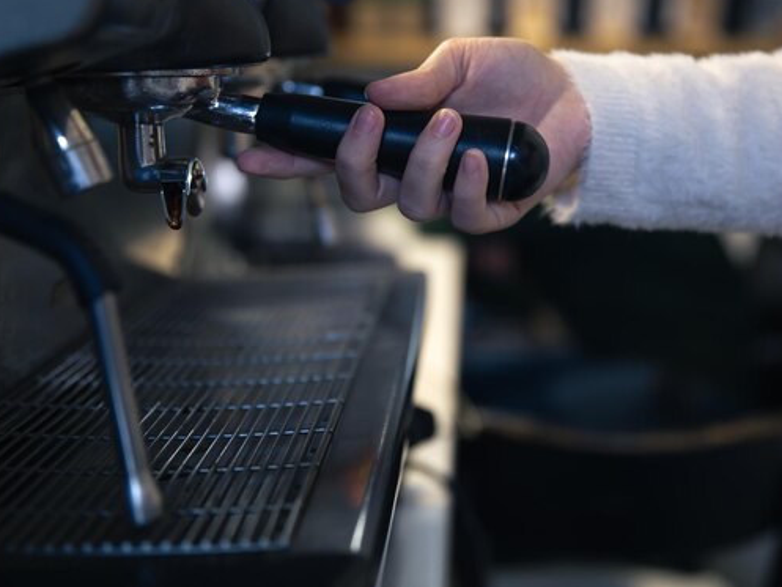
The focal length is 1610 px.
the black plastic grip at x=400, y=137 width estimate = 1.0in
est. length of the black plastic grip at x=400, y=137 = 4.7in
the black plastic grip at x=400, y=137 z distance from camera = 26.5in
